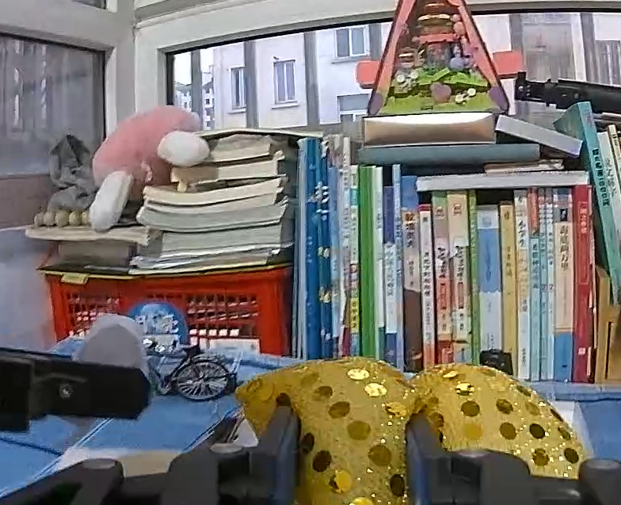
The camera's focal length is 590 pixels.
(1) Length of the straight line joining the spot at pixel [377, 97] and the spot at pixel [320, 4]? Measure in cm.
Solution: 25 centimetres.
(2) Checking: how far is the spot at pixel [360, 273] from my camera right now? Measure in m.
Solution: 0.71 metres.
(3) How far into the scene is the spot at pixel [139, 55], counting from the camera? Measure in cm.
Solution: 102 centimetres.
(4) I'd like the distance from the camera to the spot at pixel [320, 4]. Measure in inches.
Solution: 35 inches.
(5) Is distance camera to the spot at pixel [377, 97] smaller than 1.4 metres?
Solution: Yep.
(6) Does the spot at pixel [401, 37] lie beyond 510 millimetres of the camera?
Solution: Yep.
